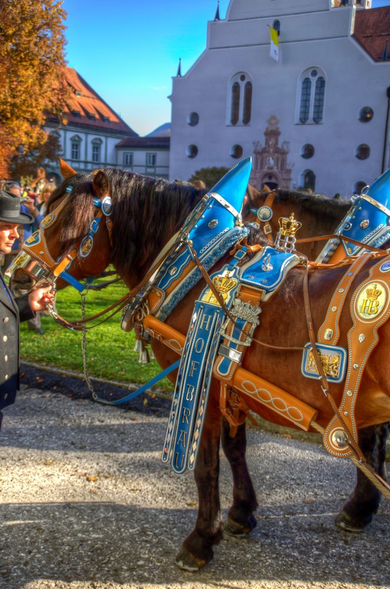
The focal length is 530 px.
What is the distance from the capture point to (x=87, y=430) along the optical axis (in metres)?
4.76

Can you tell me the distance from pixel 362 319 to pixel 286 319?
379 millimetres

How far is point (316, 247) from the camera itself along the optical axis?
4387 mm

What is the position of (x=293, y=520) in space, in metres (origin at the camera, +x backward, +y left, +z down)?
(-3.46, -0.65, 1.49)

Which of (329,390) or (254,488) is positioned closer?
(329,390)

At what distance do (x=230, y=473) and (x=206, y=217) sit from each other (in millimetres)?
2209

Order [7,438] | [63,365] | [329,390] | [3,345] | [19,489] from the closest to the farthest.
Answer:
[329,390] → [3,345] → [19,489] → [7,438] → [63,365]

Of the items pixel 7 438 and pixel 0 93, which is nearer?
pixel 7 438

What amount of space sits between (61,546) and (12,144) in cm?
637

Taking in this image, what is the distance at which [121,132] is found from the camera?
44469 millimetres

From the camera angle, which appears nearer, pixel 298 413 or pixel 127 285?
pixel 298 413

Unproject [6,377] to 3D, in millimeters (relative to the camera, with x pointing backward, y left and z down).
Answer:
(-3051, 1092, 478)

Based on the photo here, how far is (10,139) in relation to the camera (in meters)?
7.50

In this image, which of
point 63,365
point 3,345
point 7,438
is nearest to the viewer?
point 3,345

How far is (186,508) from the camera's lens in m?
3.54

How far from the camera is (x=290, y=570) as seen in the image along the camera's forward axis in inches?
116

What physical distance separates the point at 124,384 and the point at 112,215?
9.70 ft

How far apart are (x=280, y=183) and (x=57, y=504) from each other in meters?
29.8

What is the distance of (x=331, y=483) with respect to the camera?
3963 mm

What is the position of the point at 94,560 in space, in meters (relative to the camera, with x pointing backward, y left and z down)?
(-2.94, 0.56, 1.49)

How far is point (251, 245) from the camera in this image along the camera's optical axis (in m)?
2.78

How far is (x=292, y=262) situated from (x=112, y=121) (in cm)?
4499

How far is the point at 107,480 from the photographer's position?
388cm
